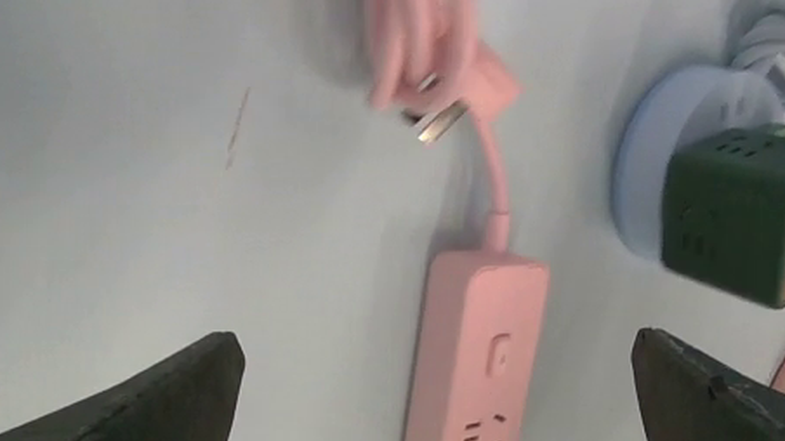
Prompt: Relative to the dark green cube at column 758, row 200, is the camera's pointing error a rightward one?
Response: no

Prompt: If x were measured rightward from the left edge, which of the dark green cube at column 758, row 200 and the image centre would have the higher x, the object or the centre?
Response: the object

